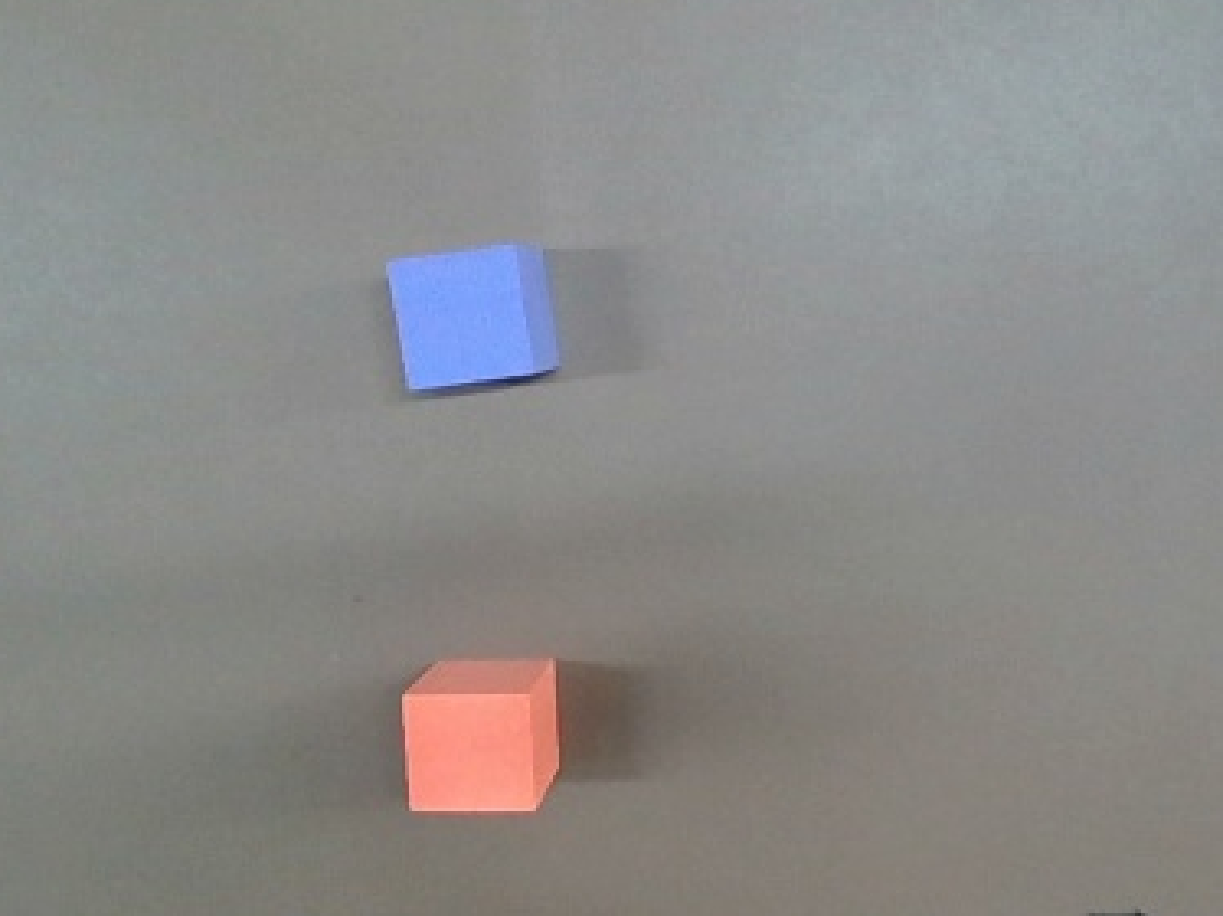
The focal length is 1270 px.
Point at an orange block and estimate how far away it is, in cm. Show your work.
Location: (482, 718)
Edges: (407, 734), (557, 734)
Apparent size = 557 - 407 = 150 px
True size ≈ 7.3 cm
Distance = focal length × true size / apparent size = 1270 × 7.3 / 150 = 61.8 cm
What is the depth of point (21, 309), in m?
0.644
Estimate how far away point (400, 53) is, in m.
0.618
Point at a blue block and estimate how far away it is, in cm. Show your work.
Location: (475, 309)
Edges: (464, 255), (484, 381)
Apparent size = √((484 - 464)² + (381 - 255)²) = 128 px
True size ≈ 5.8 cm
Distance = focal length × true size / apparent size = 1270 × 5.8 / 128 = 57.5 cm
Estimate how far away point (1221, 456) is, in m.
0.642
